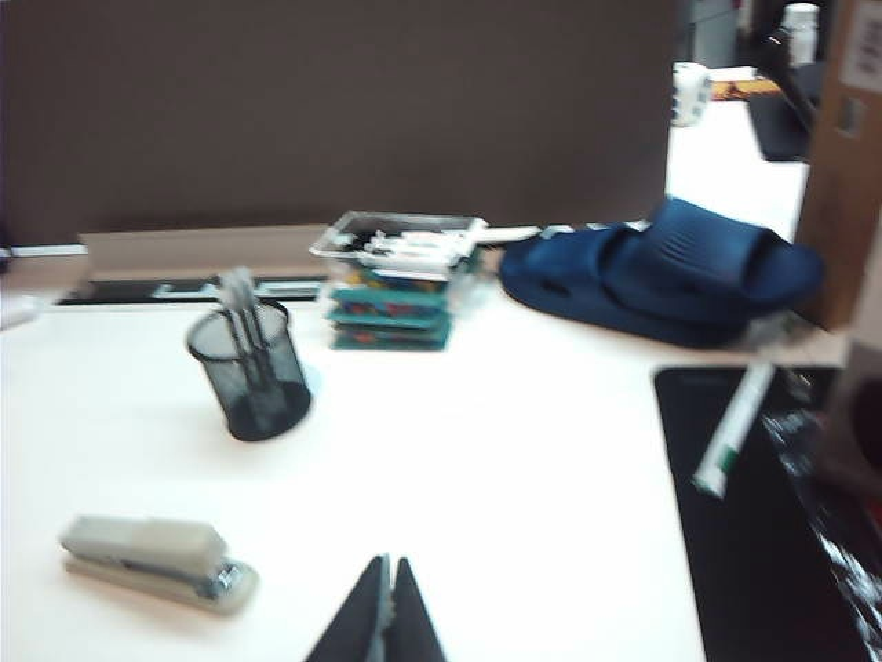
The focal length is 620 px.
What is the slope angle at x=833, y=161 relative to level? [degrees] 90
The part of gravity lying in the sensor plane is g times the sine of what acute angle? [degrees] 55
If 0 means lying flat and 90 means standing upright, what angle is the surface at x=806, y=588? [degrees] 1
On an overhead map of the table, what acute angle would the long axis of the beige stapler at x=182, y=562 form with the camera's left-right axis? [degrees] 18
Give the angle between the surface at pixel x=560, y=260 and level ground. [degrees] 30
